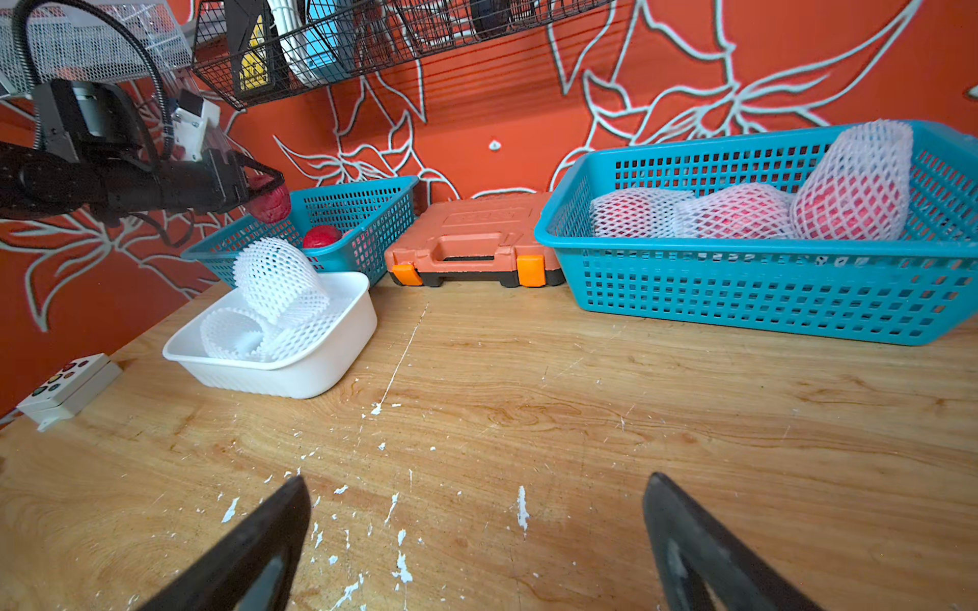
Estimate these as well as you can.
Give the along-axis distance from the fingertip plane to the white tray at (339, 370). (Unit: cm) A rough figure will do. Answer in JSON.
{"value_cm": 25}
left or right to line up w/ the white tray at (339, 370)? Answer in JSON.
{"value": "left"}
